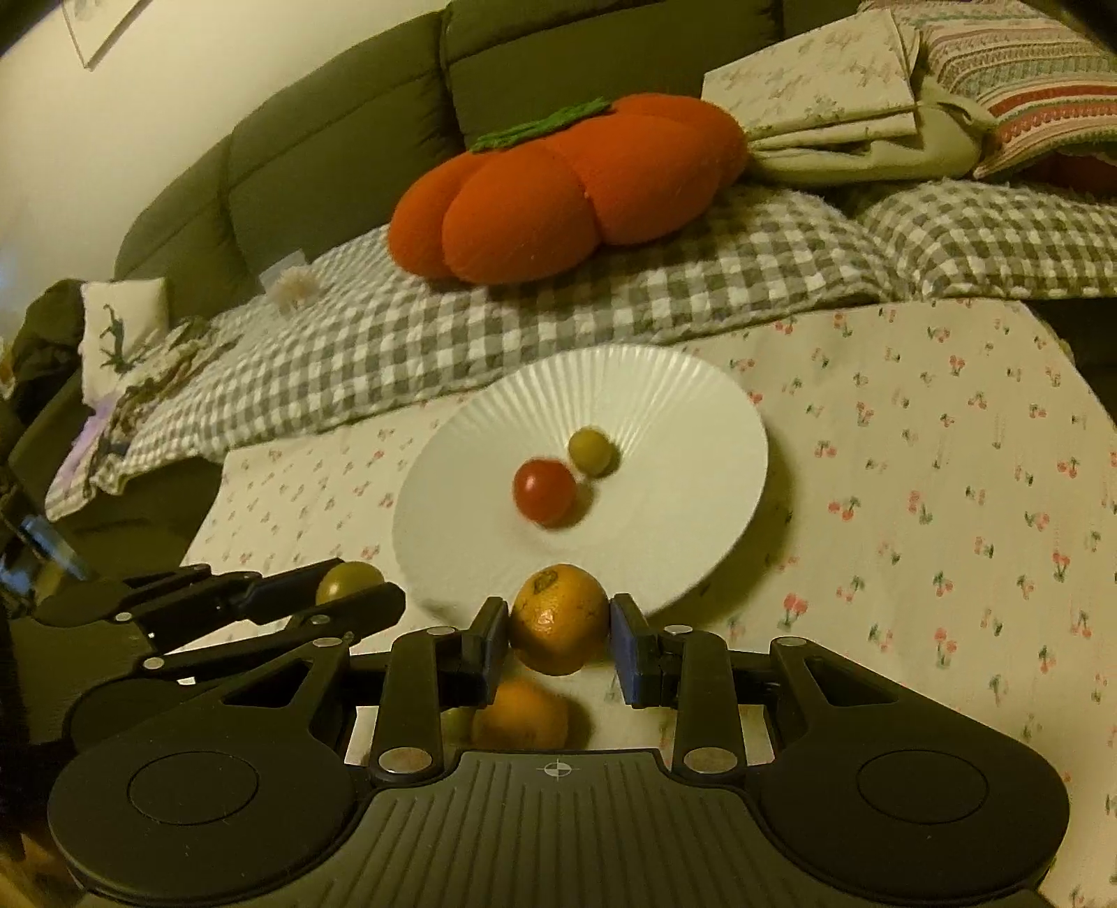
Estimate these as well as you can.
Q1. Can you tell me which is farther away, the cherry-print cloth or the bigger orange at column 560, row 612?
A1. The cherry-print cloth

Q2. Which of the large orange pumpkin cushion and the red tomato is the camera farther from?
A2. The large orange pumpkin cushion

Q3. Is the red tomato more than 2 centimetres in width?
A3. Yes

